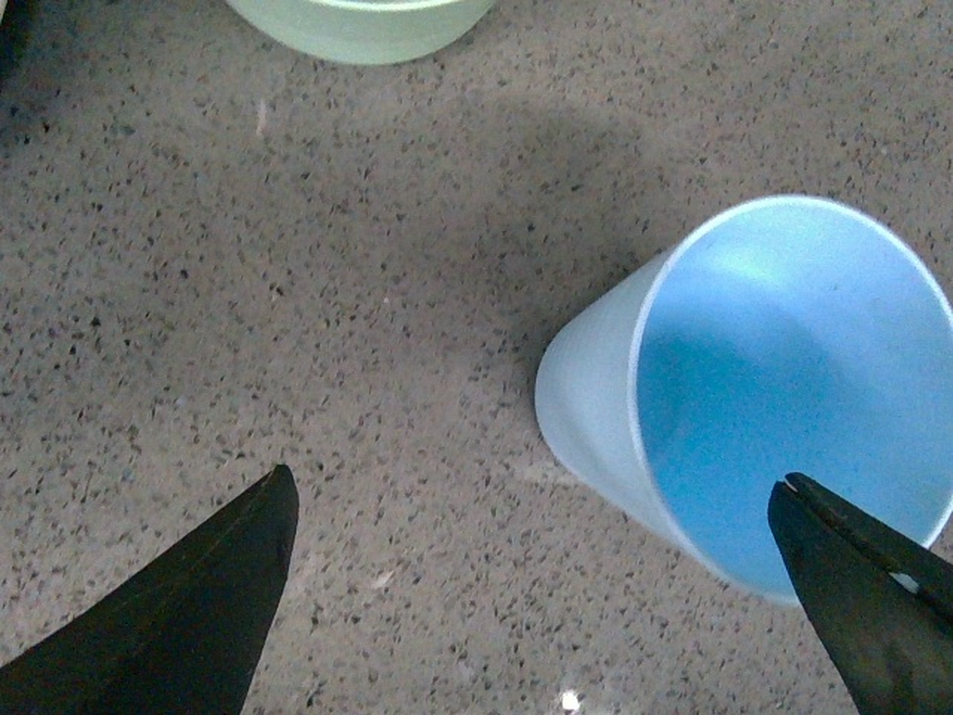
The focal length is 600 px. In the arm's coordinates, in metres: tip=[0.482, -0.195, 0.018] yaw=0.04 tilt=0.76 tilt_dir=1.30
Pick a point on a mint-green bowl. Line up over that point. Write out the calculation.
Mint-green bowl: at (343, 30)
Spot straight below the gripper: (426, 486)
Error right in the picture ~ -0.034 m
Error up in the picture ~ 0.115 m
Picture right, in the arm's axes = (cos(yaw), sin(yaw)) = (cos(0.04), sin(0.04)) = (0.999, 0.040)
Picture up, in the arm's axes = (-sin(yaw), cos(yaw)) = (-0.040, 0.999)
Move = error right * picture right + error up * picture up = -0.034 * (0.999, 0.040) + 0.115 * (-0.040, 0.999) = (-0.039, 0.114) m
Goal = tip + move = (0.482, -0.195) + (-0.039, 0.114) = (0.443, -0.081) m
Length of the move = sqrt((-0.039)**2 + 0.114**2) = 0.120 m
Lined up to begin with (within 0.02 m)? 0.120 >= 0.02, so no
